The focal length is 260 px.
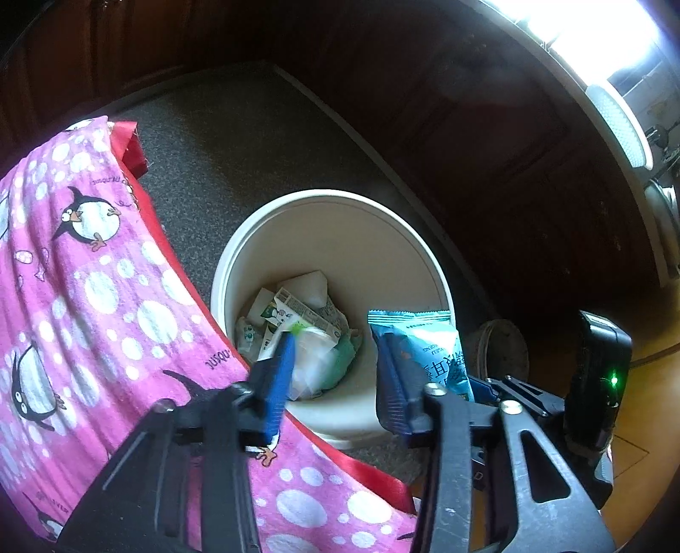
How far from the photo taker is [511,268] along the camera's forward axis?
0.831 meters

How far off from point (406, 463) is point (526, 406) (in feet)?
2.175

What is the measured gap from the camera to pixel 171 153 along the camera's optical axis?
0.708 meters

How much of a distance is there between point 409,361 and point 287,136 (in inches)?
40.89

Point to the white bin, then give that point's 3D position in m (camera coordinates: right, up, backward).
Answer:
(298, 200), at (-0.040, 0.082, -0.265)

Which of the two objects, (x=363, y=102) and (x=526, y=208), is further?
(x=363, y=102)

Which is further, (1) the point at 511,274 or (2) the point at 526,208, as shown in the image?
(1) the point at 511,274

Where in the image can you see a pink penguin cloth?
(77, 289)

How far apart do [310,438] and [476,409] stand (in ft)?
0.327

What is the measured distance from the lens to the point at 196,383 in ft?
0.343

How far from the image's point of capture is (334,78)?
87.6cm

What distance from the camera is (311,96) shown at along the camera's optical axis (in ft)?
3.325

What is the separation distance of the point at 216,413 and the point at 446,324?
181mm

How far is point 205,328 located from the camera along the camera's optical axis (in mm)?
122

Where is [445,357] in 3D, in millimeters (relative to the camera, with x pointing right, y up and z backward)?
(79, -56, -172)

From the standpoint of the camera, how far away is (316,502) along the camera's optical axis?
91 mm

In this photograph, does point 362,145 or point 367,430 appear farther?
point 362,145

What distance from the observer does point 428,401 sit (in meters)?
0.072

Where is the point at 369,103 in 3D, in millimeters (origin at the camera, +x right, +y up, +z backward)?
(131, 692, -863)
